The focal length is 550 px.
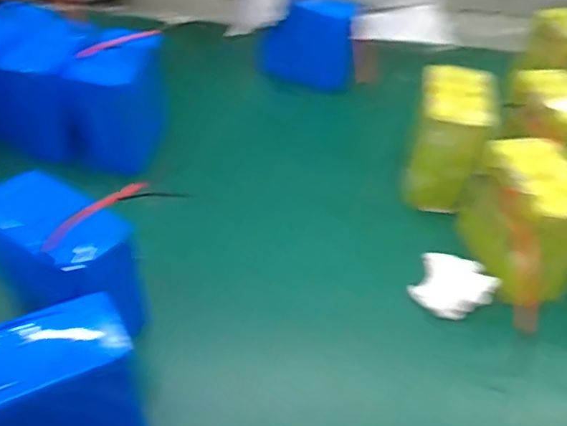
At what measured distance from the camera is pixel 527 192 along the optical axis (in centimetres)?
58.2

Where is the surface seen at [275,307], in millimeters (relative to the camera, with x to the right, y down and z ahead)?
(-12, 142, 805)

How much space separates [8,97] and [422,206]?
1.905 feet

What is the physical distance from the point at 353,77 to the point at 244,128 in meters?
0.266

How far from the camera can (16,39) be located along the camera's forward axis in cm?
73.4

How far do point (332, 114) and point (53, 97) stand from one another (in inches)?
15.20

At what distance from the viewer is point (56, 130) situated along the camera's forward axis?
77.7 cm

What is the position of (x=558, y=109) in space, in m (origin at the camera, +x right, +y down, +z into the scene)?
(0.357, -0.132, 0.717)

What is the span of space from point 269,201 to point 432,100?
260 millimetres

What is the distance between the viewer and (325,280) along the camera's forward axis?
0.811 meters

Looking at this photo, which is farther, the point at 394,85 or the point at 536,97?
the point at 394,85

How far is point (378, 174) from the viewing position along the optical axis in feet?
2.668

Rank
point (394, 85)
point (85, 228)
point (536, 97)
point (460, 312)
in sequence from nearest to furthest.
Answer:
point (85, 228) < point (460, 312) < point (536, 97) < point (394, 85)

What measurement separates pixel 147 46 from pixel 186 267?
297 mm

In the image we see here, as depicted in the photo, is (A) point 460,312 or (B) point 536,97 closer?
(A) point 460,312

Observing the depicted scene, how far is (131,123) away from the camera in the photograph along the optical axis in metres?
0.812

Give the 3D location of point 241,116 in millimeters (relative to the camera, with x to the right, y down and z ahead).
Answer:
(-58, -133, 784)

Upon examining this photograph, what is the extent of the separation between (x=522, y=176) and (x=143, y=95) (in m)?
0.524

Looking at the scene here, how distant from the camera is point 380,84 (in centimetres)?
89.0

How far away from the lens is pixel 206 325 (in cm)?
76.0

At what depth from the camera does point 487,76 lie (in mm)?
761

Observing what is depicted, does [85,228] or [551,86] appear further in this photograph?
[551,86]

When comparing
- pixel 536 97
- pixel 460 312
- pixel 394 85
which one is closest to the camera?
pixel 460 312
